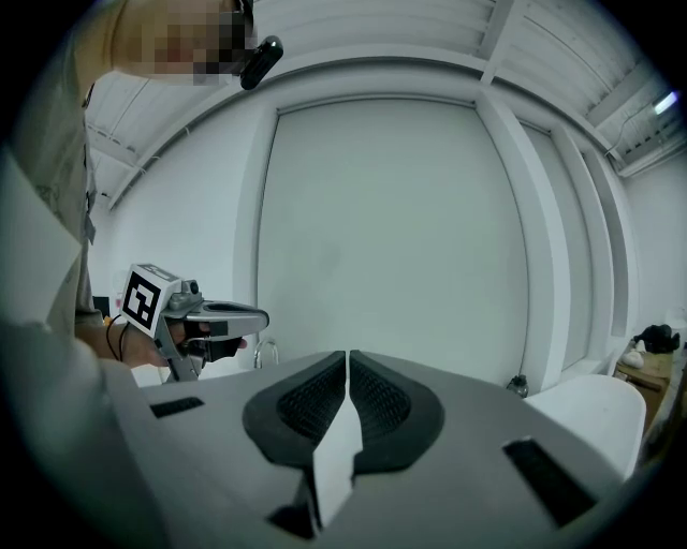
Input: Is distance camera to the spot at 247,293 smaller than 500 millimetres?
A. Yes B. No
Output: B
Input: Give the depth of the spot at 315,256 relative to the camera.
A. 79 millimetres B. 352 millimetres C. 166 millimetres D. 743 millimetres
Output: D
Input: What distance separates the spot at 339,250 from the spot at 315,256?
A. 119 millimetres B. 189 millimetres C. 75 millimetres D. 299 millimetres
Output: A
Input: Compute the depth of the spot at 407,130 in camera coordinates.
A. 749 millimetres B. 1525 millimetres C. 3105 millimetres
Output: A
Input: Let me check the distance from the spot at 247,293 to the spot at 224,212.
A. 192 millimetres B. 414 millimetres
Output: B
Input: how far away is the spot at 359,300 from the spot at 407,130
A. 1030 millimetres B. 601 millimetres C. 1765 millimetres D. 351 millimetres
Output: A
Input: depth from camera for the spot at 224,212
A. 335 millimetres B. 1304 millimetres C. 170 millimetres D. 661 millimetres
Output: D
